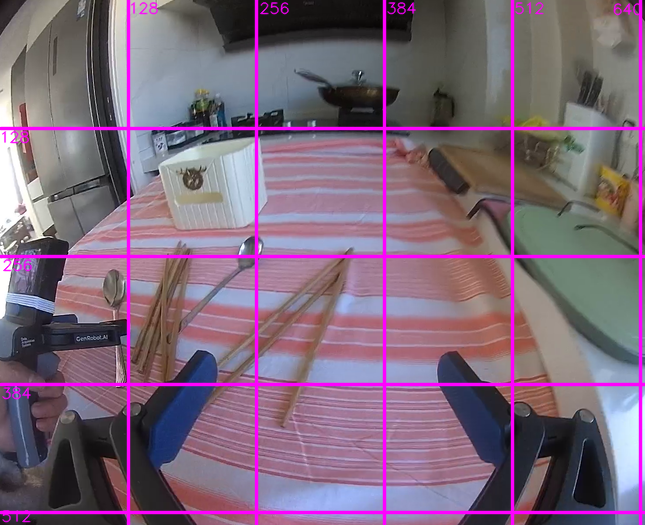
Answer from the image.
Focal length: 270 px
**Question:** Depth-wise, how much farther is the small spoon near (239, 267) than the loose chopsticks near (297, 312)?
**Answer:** Roughly 6.6 centimetres.

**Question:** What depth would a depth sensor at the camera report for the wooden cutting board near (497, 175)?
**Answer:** Roughly 39.9 centimetres.

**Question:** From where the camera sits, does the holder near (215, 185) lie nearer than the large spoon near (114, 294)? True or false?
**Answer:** False.

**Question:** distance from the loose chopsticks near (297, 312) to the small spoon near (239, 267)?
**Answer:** Roughly 11.2 centimetres.

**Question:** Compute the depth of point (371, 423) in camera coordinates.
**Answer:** Roughly 16.8 centimetres.

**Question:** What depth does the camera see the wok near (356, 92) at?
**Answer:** Roughly 78.3 centimetres.

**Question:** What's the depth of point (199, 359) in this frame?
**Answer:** Roughly 10.0 centimetres.

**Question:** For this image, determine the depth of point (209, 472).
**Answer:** Roughly 13.2 centimetres.

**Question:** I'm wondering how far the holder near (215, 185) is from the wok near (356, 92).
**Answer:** Roughly 68.1 centimetres.

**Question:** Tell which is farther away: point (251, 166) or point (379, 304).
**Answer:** Point (251, 166).

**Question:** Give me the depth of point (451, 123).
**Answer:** Roughly 96.1 centimetres.

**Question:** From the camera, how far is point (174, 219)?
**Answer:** Roughly 42.1 centimetres.

